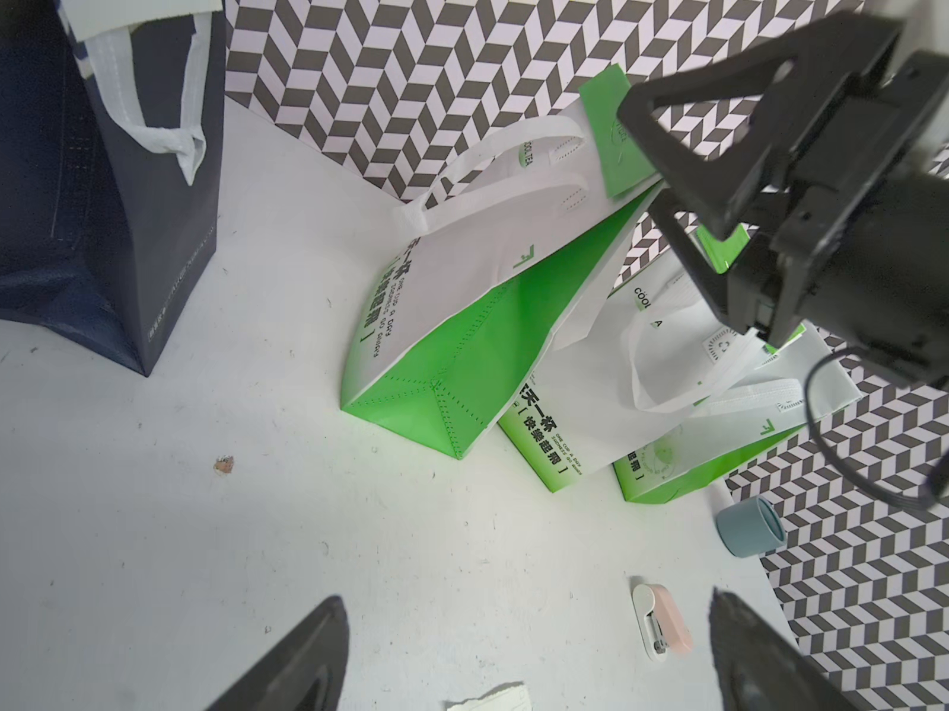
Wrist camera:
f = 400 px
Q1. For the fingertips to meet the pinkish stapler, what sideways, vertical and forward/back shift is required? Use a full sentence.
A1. To bring the fingertips to the pinkish stapler, the gripper must move 6.1 inches to the right, 11.9 inches down and 7.9 inches forward.

